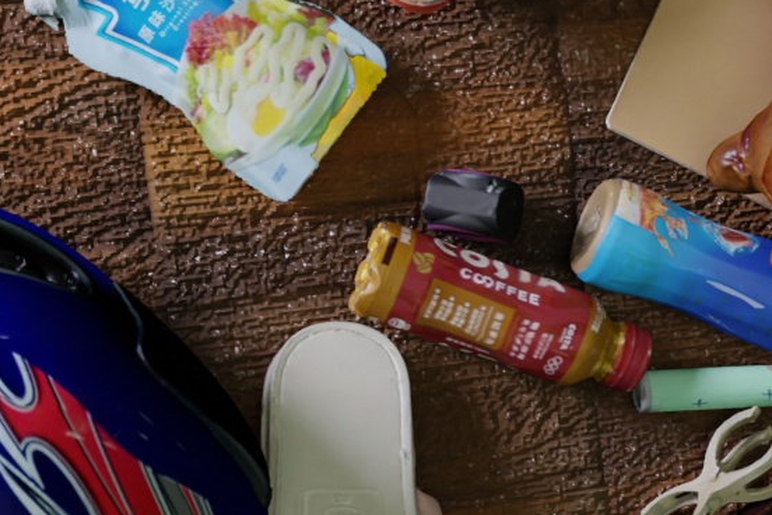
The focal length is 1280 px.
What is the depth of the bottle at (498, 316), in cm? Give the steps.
Endpoints: (359, 263), (649, 360)
Physical size ≈ 17.8 cm
Size in the image = √((649 - 359)² + (360 - 263)²) = 306 px
Depth = focal length × physical size / size in the image = 1280 × 17.8 / 306 = 74.5 cm
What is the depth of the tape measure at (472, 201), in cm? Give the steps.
Endpoints: (421, 206), (524, 206)
Physical size ≈ 5.9 cm
Size in the image = 524 - 421 = 103 px
Depth = focal length × physical size / size in the image = 1280 × 5.9 / 103 = 73.3 cm
